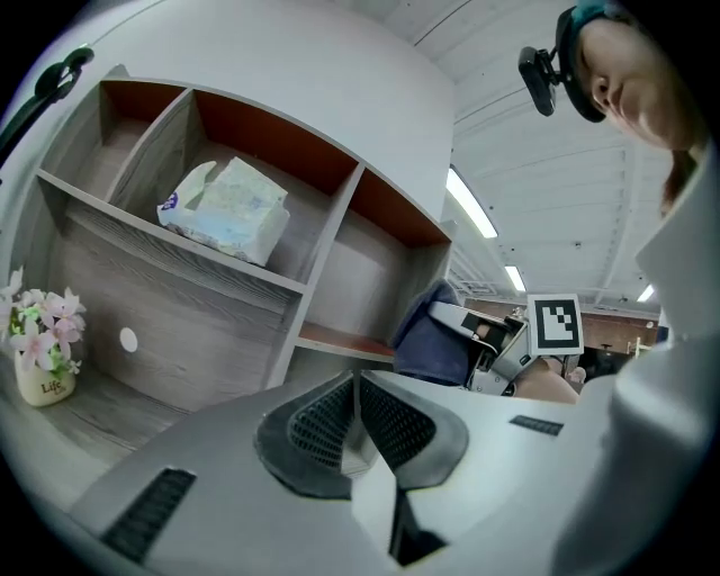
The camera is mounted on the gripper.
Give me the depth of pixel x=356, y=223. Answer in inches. 14.8 inches
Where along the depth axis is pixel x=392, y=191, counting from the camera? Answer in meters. 0.267 meters
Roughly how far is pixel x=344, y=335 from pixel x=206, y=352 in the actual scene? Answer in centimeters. 27.2 centimeters
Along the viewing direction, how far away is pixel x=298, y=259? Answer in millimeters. 318 millimeters
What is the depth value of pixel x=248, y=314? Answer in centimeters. 27.8 centimeters
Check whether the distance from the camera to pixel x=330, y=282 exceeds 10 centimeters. yes
